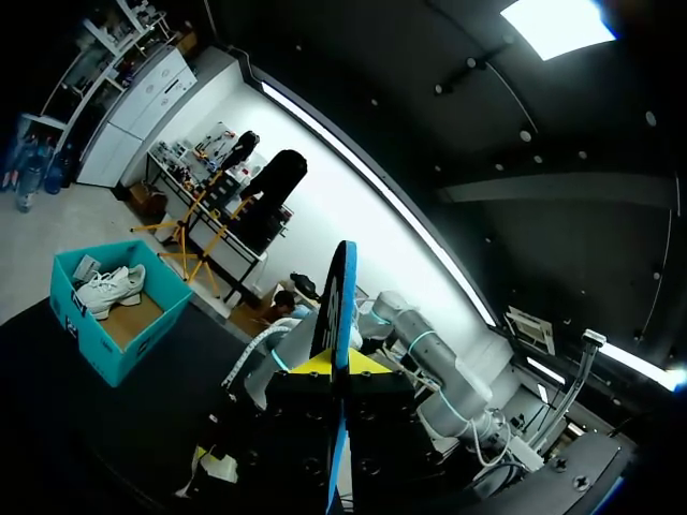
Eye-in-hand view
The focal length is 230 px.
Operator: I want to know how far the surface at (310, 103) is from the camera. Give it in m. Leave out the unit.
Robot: 2.586
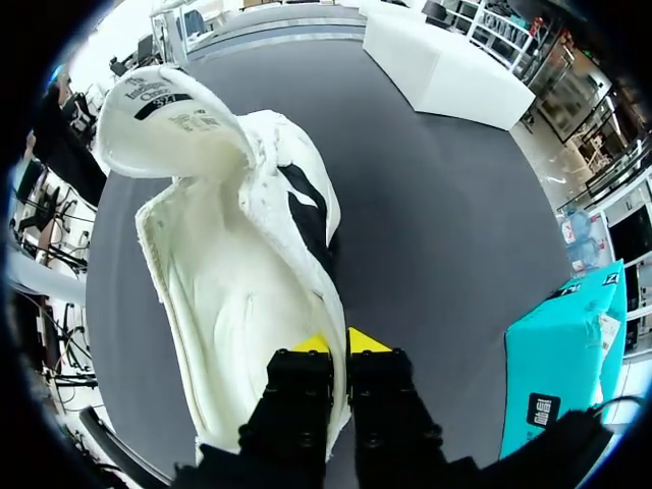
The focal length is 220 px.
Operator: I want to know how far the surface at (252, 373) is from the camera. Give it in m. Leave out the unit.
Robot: 0.138
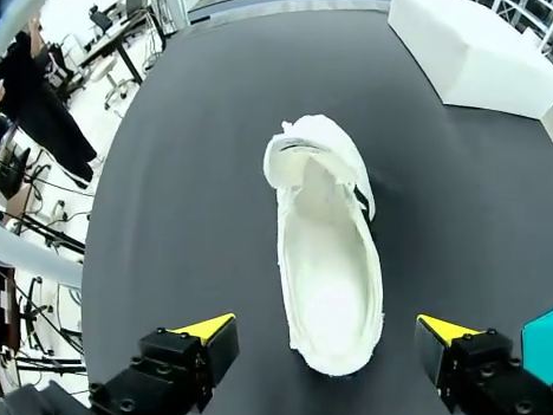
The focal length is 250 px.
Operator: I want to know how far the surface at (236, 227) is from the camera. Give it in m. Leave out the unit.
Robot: 0.310
